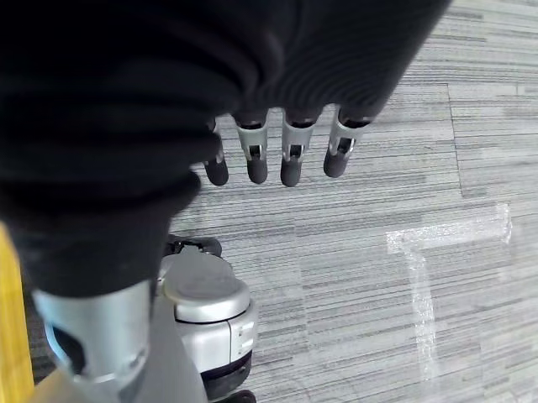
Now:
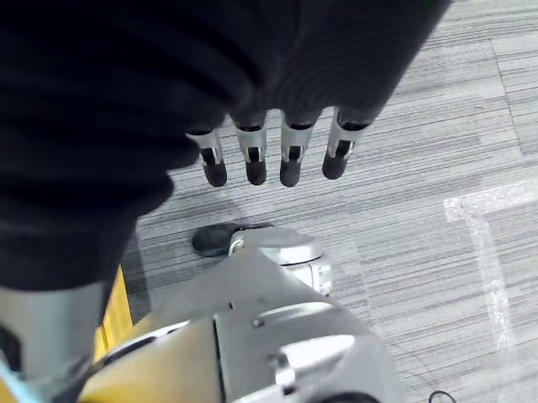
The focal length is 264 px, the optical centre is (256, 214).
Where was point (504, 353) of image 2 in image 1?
[428, 384]
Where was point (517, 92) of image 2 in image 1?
[464, 138]
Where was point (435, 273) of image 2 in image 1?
[371, 302]
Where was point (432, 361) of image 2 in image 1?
[361, 389]
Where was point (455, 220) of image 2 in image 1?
[395, 252]
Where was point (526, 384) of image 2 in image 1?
out of view
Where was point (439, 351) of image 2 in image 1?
[368, 379]
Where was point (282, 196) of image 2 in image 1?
[231, 212]
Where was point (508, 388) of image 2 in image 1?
out of view
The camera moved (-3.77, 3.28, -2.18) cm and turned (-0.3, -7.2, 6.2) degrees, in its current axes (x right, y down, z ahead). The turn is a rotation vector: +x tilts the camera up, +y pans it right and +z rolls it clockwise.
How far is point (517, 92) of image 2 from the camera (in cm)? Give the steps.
In image 1: (464, 138)
Lens distortion: small
With the camera's turn undone = (464, 138) rotated by (0.3, 7.2, -6.2) degrees = (513, 101)
Shift in y = 101 − 92 = 9 px, too small to triangulate
Depth ≈ 59.9 cm
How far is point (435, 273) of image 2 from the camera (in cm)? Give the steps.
In image 1: (371, 302)
Lens distortion: small
With the camera's turn undone = (371, 302) rotated by (0.3, 7.2, -6.2) degrees = (422, 291)
Shift in y = 291 − 273 = 18 px
Pixels from centre = 291 − 214 = 77 px
Depth = (focal length × move down − pixels from centre × move ahead) / shift = (264 × 3.28 − 77 × (-2.18)) / 18 = (865.92 − (-167.86)) / 18 = 1033.78 / 18 = 57.4 cm
